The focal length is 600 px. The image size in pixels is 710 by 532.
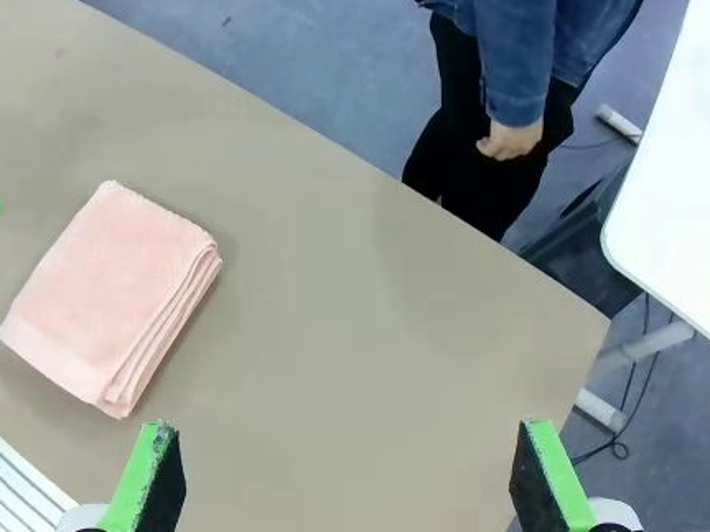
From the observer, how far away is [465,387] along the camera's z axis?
745mm

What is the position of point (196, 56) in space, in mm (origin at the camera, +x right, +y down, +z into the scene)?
(-537, -724, 1915)

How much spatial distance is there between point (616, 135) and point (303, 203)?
66.53 inches

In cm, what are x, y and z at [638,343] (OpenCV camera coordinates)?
(59.0, 15.7, 113.6)

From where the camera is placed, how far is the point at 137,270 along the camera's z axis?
2.250ft

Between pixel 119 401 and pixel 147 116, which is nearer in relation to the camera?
pixel 119 401

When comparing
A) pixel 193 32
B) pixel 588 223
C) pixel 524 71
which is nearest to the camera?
pixel 524 71

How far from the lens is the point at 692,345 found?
177.4cm

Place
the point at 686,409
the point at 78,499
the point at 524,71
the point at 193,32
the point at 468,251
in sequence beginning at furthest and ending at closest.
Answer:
1. the point at 193,32
2. the point at 686,409
3. the point at 468,251
4. the point at 524,71
5. the point at 78,499

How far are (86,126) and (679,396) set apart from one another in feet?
5.991

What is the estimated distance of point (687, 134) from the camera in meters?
0.939

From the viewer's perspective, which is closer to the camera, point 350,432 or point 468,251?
point 350,432

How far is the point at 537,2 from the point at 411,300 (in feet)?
1.345

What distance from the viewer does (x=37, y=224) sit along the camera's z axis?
0.752 meters

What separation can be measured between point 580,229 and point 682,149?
565 mm

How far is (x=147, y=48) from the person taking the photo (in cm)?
86.6

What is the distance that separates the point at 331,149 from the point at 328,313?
241mm

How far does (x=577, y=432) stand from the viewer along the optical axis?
164.2cm

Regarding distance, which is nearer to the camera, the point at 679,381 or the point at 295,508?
the point at 295,508

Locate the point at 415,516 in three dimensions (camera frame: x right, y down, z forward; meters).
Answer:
(0.077, 0.306, 0.685)

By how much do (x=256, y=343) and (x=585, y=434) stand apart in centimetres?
128.5

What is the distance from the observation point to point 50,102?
2.685 ft

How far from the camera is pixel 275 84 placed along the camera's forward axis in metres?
1.904
